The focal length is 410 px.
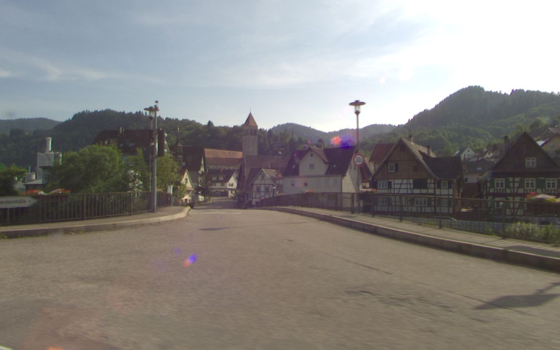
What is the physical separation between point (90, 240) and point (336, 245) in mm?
6469

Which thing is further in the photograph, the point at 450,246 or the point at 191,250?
the point at 450,246

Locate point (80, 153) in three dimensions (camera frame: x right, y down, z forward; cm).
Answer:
(-2836, -290, 5671)

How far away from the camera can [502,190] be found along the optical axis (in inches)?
2237

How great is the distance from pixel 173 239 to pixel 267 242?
2606mm

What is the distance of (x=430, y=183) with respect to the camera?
2393 inches

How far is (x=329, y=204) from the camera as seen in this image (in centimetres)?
2194

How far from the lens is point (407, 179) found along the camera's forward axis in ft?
205

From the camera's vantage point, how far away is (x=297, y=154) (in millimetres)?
79303

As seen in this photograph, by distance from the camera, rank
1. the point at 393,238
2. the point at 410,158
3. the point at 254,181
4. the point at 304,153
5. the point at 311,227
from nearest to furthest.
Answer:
the point at 393,238 → the point at 311,227 → the point at 410,158 → the point at 304,153 → the point at 254,181

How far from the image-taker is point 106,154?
57.8 m

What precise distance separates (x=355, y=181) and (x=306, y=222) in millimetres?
58794

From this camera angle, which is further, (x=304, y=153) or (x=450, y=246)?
(x=304, y=153)

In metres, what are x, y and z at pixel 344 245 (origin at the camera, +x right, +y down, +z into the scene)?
(1.59, 1.67, 10.18)

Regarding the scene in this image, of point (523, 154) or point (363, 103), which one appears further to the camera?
point (523, 154)

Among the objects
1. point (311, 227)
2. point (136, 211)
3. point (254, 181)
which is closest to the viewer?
point (311, 227)

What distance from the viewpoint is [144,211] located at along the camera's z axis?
56.8 ft

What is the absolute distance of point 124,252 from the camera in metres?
8.84

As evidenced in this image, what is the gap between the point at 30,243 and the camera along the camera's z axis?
1025 cm

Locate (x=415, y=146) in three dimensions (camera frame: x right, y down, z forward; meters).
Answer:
(22.51, -4.62, 68.86)

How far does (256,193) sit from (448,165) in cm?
3404

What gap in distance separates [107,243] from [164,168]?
47704mm

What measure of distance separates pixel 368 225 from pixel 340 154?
60.9 meters
